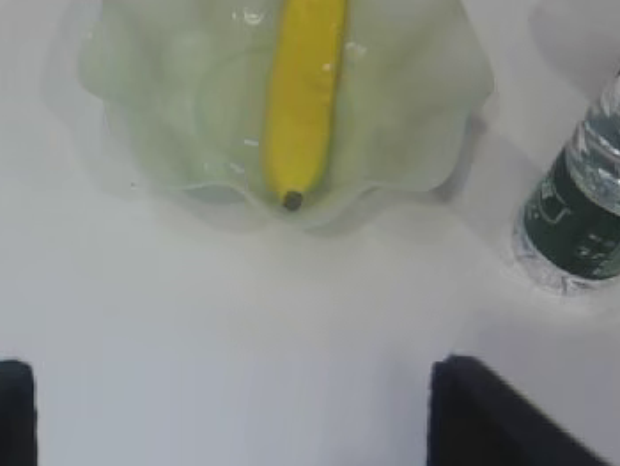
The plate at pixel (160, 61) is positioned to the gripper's left.
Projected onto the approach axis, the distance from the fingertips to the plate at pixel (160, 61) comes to 396 mm.
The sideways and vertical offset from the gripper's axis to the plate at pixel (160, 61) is 38 mm to the left and 38 mm down.
